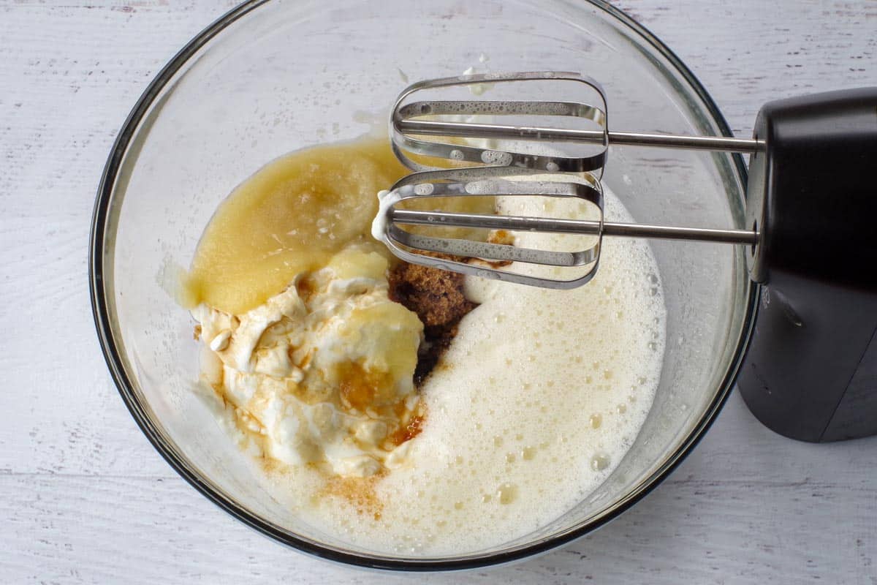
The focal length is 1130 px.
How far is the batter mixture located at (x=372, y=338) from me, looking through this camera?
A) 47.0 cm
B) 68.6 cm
A
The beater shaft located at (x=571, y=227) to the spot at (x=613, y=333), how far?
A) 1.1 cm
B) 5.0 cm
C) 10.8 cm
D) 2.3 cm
C
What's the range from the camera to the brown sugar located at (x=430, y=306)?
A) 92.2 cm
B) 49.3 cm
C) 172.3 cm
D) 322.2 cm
B
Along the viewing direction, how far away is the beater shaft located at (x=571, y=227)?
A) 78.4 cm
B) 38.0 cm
B
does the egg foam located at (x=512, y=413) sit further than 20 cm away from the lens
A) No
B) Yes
B
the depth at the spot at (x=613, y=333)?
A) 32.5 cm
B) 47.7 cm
B
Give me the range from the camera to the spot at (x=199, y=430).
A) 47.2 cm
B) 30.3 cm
A
